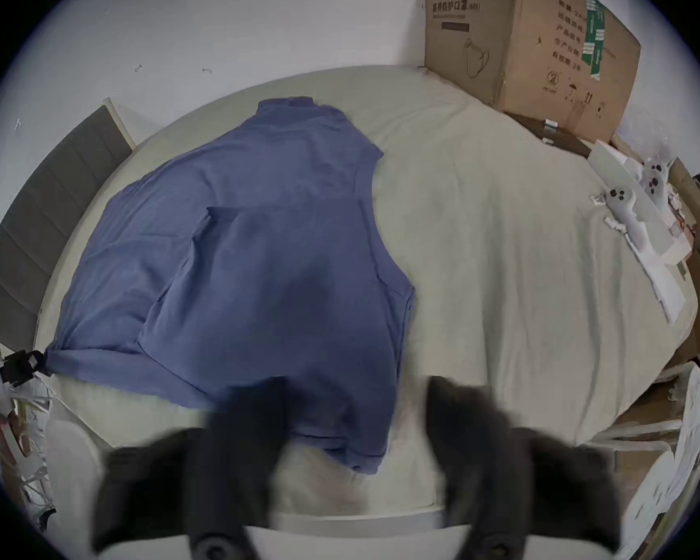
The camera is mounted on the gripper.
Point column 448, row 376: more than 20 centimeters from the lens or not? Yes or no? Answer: No
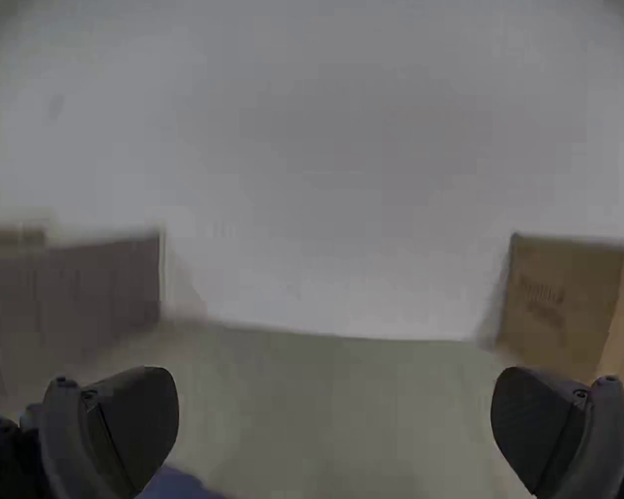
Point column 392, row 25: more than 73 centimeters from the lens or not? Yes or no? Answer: Yes
